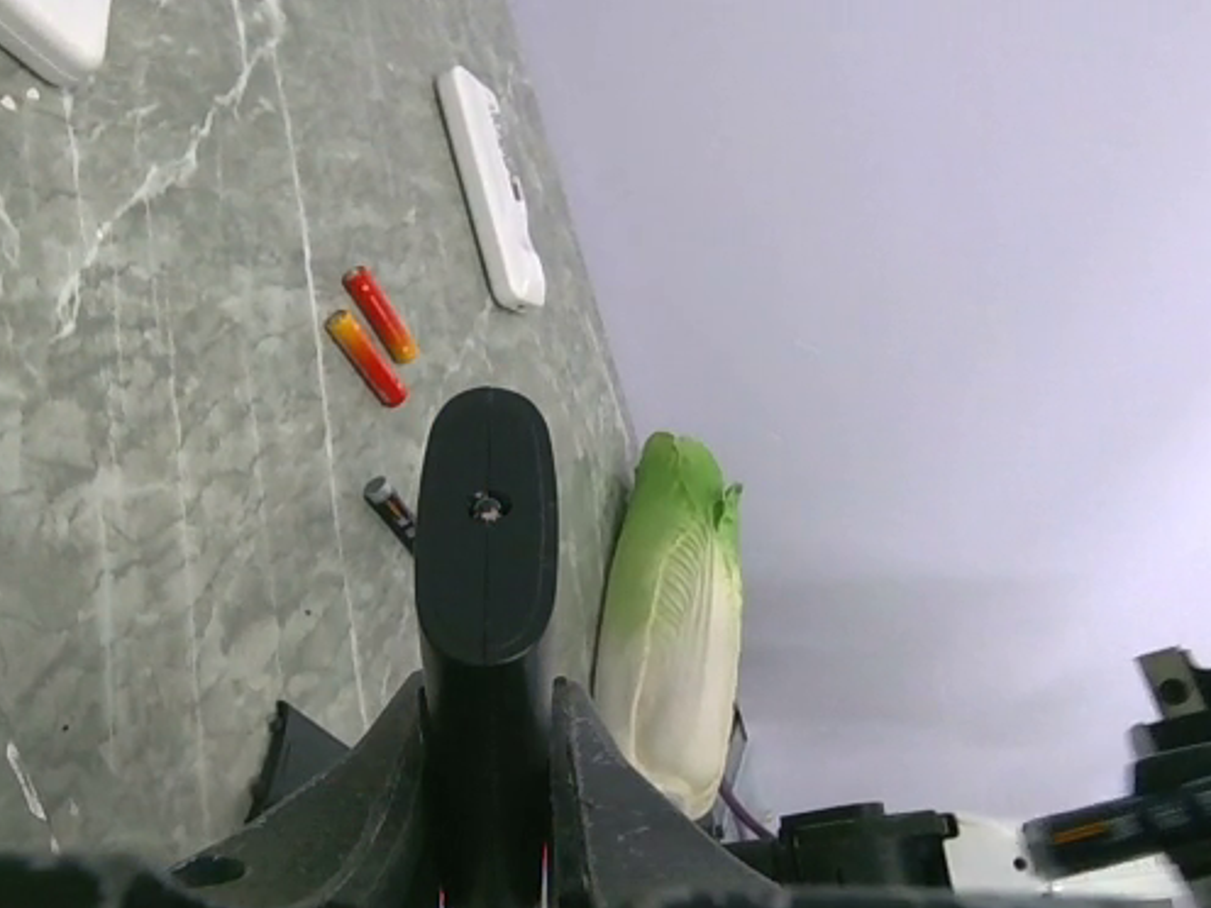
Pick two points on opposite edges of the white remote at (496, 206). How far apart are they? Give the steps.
True span ≈ 13.6 cm
Endpoints: (458, 64), (524, 309)
Span in the image = √((524 - 458)² + (309 - 64)²) = 254 px
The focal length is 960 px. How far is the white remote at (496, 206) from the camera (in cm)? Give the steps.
Depth = focal length · true span / span in the image = 960 · 13.6 / 254 = 51.4 cm
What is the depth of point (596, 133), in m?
0.738
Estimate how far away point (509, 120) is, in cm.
63.3
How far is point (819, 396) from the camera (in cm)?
73.7
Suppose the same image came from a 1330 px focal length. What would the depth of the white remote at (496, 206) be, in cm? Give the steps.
Depth = focal length · true span / span in the image = 1330 · 13.6 / 254 = 71.2 cm
